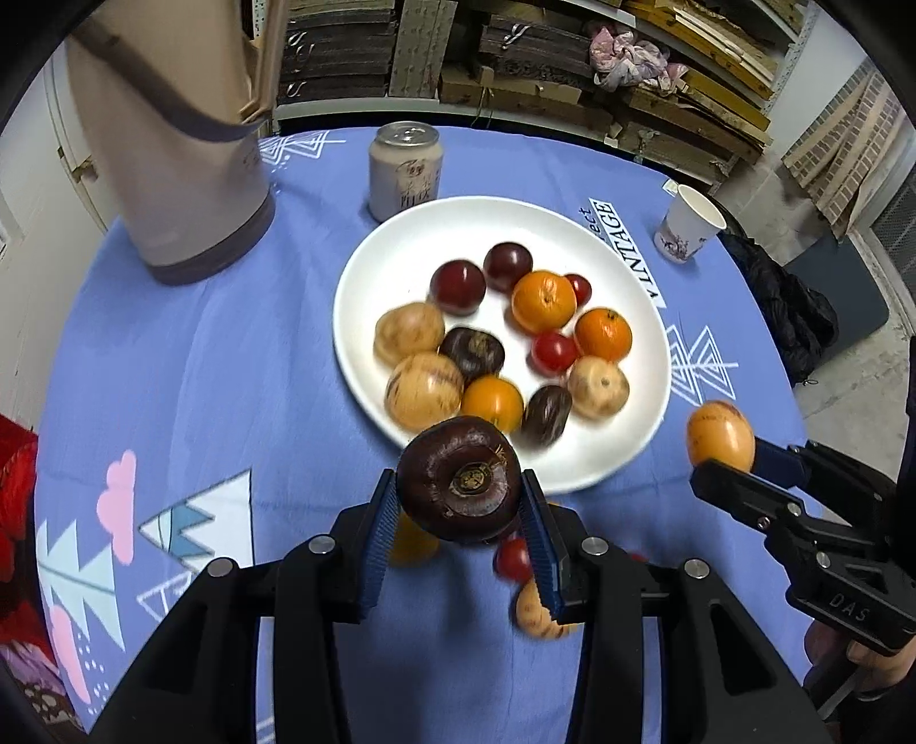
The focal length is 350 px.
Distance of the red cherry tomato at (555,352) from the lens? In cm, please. 23.1
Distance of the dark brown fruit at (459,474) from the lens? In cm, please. 11.0
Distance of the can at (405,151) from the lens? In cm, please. 23.0
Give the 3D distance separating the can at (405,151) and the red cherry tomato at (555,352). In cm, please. 19.5
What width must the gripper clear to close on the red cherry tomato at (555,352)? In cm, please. 3.0
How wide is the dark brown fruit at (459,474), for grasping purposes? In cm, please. 4.0
